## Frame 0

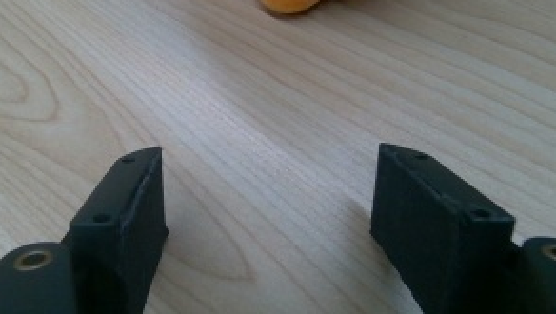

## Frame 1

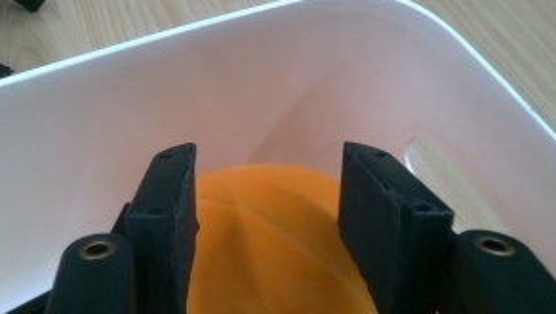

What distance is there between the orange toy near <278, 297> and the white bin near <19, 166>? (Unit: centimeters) 9.8
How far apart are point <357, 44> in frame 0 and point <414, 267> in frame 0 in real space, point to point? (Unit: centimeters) 9.1
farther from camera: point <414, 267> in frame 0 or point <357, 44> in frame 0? point <357, 44> in frame 0
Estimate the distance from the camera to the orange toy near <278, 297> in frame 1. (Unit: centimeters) 11.8
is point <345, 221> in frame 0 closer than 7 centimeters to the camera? no
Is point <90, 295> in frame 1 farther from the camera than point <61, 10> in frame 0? no
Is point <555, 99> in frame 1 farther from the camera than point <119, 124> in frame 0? yes
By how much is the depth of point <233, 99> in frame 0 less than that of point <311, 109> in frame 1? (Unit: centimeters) 5.7
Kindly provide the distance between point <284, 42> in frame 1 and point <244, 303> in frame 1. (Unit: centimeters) 9.0
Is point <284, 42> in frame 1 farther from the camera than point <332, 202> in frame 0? yes
